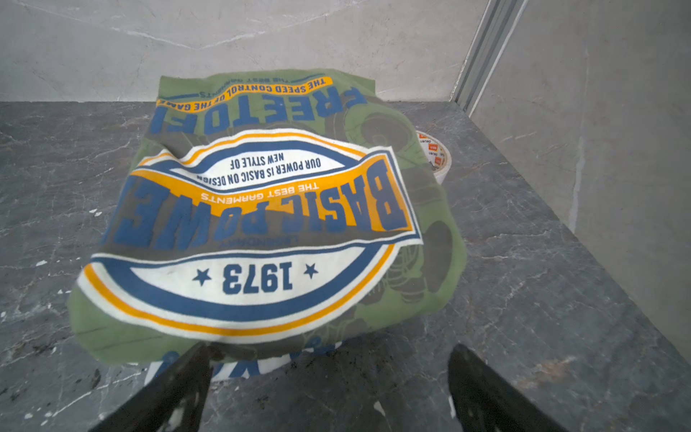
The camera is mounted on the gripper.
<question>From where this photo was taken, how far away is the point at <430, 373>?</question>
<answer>About 0.161 m.</answer>
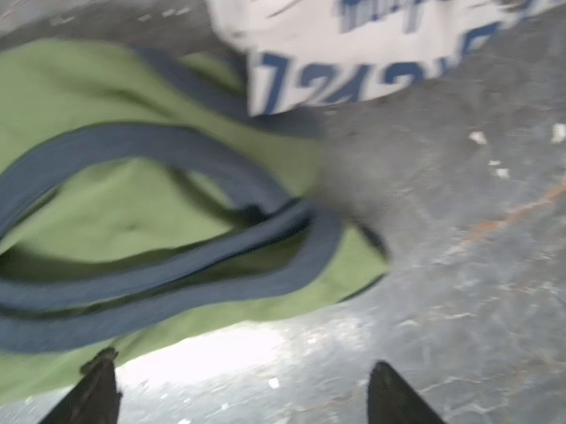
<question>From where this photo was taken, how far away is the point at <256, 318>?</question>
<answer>About 0.198 m.</answer>
